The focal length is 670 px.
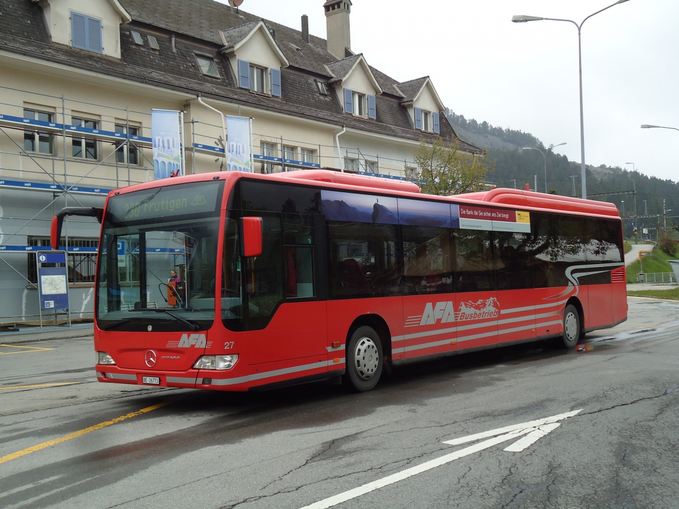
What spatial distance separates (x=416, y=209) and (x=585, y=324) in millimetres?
6398

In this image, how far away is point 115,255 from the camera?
840 cm

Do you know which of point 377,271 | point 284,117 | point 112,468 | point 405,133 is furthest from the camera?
point 405,133

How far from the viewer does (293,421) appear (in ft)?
24.4

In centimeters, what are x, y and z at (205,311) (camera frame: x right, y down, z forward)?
(-151, 64, 753)

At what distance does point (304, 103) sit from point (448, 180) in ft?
25.4

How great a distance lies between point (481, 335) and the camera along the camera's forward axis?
11.6 meters

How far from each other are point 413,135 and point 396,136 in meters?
1.90

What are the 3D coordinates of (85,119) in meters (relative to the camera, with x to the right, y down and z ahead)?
(-8.66, -4.60, 22.81)

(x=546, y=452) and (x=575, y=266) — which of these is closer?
(x=546, y=452)

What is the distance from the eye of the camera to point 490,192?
12.9 m

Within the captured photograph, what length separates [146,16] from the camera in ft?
87.9

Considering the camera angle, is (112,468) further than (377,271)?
No

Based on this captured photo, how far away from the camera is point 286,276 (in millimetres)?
8133

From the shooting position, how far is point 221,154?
2656cm

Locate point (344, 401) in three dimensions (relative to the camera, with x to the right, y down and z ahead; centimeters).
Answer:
(7, 190, 865)

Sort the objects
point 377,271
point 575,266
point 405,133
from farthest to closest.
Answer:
point 405,133 → point 575,266 → point 377,271

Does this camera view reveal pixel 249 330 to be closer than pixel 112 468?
No

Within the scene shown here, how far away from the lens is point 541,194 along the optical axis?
1372cm

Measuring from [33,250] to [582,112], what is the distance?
2308cm

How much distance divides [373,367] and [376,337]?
1.39ft

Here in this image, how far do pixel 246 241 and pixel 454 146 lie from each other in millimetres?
24600

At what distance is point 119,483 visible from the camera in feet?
16.9
